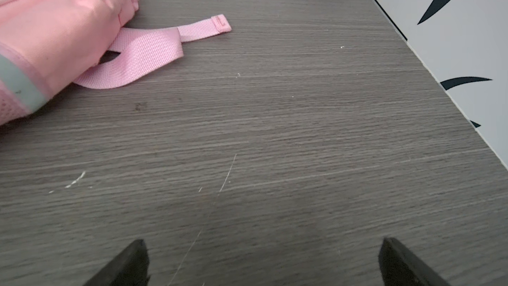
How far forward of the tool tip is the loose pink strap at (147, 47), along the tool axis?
It's 13.6 centimeters.
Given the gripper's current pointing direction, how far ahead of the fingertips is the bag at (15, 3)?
The bag at (15, 3): 10.2 centimeters.
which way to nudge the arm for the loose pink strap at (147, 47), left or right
Hmm, left.
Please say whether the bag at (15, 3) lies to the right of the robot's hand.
no
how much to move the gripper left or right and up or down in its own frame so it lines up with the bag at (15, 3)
Move 15.6 centimeters left and 7.9 centimeters up.
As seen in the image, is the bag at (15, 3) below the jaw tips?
No.
